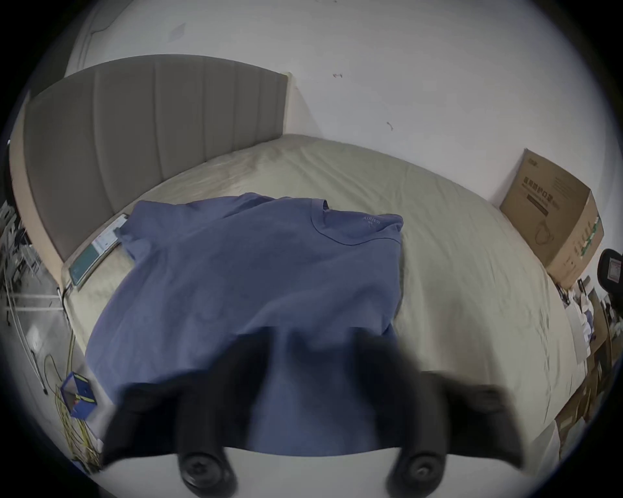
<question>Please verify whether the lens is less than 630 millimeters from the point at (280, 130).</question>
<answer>no</answer>
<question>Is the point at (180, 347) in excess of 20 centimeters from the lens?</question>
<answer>no</answer>
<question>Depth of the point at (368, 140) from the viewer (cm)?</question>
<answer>~88.6 centimeters</answer>
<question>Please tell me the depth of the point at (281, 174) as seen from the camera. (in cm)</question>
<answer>~41.5 centimeters</answer>
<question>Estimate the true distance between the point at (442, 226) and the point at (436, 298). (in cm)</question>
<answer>~23.2 centimeters</answer>
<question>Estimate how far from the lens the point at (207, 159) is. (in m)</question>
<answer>~0.482 meters</answer>
